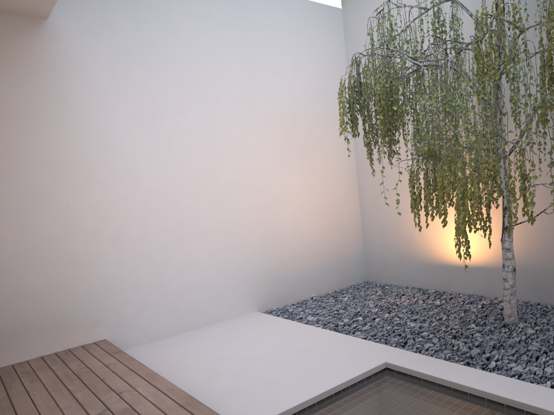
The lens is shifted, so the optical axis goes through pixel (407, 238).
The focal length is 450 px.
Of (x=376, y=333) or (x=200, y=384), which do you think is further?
(x=376, y=333)

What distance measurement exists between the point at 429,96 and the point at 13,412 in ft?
9.42

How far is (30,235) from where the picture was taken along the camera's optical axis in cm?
330

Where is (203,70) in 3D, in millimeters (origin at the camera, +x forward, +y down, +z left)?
(4148, -1531, 1871)

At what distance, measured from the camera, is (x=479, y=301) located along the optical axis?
4249 millimetres

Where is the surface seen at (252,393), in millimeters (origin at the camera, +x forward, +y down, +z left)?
(2698, 923, 885)

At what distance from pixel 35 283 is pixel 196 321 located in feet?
4.04

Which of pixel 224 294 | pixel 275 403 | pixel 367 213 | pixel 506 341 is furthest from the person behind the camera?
pixel 367 213

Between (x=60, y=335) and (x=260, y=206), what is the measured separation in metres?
1.93

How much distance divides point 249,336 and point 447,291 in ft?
6.58

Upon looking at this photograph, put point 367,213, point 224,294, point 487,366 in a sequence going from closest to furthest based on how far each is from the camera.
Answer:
point 487,366
point 224,294
point 367,213

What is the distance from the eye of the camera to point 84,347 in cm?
348

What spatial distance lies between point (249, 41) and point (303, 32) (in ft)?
2.23

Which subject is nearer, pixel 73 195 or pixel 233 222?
pixel 73 195

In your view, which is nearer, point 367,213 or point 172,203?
point 172,203

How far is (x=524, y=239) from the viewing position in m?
4.05

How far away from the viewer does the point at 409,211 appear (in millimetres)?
4968

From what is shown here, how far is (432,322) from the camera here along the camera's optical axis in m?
3.78

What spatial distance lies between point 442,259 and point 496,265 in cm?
65

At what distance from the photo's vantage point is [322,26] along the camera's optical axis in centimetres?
507

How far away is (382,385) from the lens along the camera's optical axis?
108 inches

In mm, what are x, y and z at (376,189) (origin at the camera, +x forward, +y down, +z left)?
(5291, -562, 346)

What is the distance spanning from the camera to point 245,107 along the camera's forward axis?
14.6 feet
